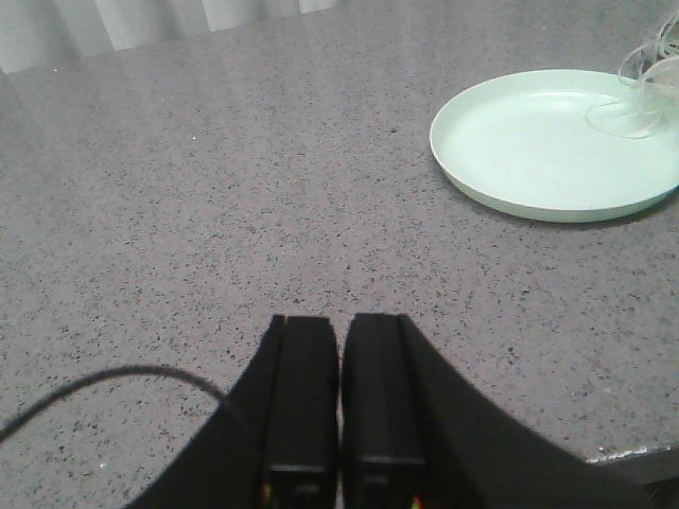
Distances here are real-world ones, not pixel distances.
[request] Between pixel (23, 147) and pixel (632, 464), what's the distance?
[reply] 60.6 cm.
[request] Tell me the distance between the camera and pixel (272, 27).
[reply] 72.5 cm.
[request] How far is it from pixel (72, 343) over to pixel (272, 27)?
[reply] 53.0 cm.
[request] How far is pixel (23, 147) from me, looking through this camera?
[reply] 56.3 cm.
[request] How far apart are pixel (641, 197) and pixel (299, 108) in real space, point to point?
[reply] 32.0 cm.
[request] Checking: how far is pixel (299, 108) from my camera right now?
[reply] 53.2 cm.
